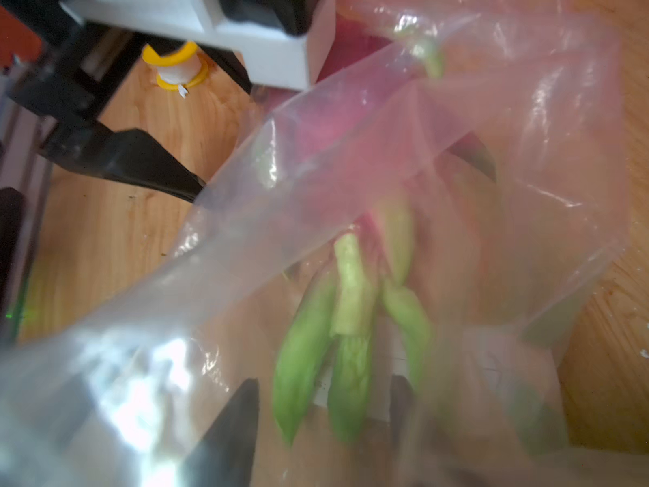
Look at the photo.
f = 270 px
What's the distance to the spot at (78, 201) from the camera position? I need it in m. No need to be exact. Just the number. 0.23
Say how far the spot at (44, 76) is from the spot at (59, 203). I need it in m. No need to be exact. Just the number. 0.19
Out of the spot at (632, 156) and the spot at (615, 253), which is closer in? spot at (615, 253)
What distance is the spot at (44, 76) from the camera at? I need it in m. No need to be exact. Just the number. 0.10
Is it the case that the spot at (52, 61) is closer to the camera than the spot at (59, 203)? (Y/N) Y
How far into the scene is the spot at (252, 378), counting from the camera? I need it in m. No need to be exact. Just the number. 0.16
